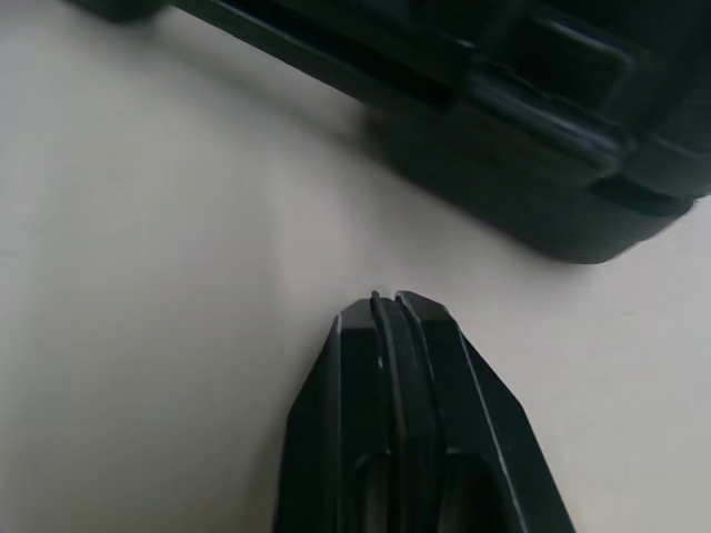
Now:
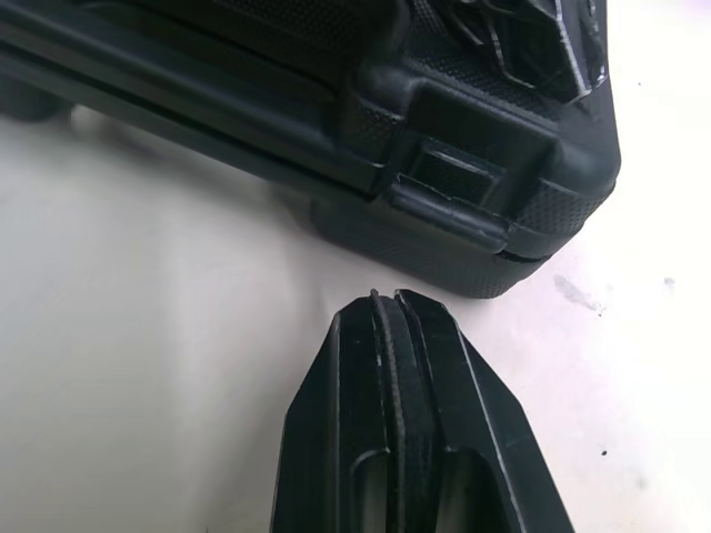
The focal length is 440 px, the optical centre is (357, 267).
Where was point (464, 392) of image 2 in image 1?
on the gripper
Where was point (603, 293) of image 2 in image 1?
out of view
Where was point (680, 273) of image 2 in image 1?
out of view
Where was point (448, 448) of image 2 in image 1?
on the gripper
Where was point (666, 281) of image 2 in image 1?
out of view
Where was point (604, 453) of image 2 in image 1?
out of view
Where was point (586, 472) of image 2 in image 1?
out of view
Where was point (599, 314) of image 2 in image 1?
out of view
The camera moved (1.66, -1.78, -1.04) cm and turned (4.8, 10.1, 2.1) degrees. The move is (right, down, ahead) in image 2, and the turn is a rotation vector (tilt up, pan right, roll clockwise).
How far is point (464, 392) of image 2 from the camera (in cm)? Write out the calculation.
Same point in image 1: it moves with the camera, so can't triangulate
Depth ~ 6.3 cm
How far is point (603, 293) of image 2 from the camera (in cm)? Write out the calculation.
Same point in image 1: out of view, so can't triangulate
Depth ~ 14.5 cm
